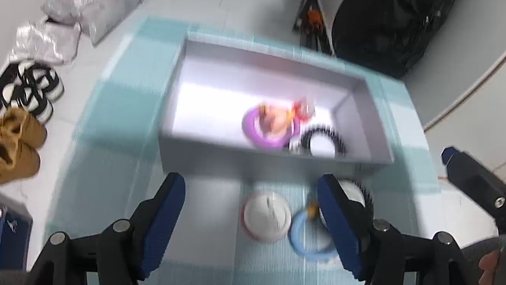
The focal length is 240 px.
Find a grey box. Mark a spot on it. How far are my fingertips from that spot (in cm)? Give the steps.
Where the fingertips would meet: at (249, 181), depth: about 13.1 cm
Grey box: at (219, 82), depth: about 22.7 cm
Ahead = object depth - fingertip depth = 22.7 - 13.1 = 9.6 cm
Right of the fingertips: about -3.0 cm
Down from the fingertips: about -7.1 cm
Total distance = sqrt(ahead^2 + right^2 + down^2) = sqrt(9.6^2 + (-3.0)^2 + (-7.1)^2) = 12.3 cm
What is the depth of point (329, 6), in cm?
109.7
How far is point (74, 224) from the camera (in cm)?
13.1
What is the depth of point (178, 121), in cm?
20.8
